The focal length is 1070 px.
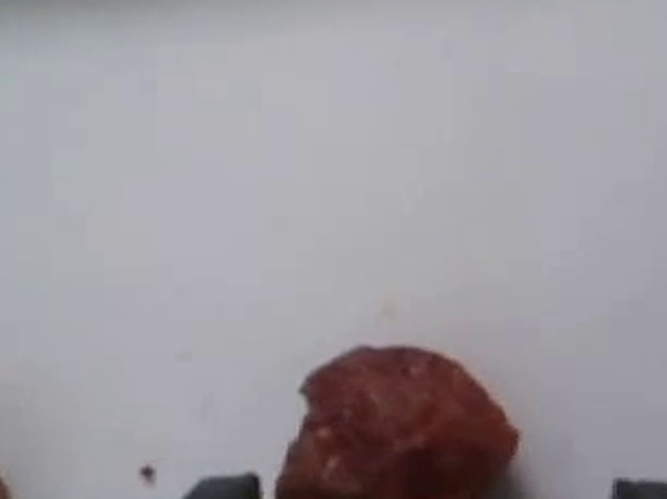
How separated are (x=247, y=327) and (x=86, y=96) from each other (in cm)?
3.7

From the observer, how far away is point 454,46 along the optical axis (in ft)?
0.422

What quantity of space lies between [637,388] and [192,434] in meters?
0.059

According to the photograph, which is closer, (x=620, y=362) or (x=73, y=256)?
(x=620, y=362)

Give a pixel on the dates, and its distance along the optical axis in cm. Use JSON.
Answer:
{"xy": [391, 467], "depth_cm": 11.7}

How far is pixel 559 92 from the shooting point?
0.126 m

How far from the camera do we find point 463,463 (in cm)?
11.8

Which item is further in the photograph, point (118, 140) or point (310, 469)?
point (118, 140)

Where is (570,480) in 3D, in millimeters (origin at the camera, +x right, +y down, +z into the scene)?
(29, 29, 131)

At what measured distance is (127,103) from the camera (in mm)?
142

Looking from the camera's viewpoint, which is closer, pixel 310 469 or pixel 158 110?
pixel 310 469

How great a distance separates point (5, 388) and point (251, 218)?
0.044 m

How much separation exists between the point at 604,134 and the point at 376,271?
0.108 ft

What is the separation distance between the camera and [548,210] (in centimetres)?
12.8

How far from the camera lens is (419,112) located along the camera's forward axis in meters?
0.131

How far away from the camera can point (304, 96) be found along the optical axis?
0.444 ft

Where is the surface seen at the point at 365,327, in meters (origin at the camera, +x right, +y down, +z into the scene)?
(0.004, 0.010, 0.137)

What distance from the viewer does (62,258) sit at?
0.486ft
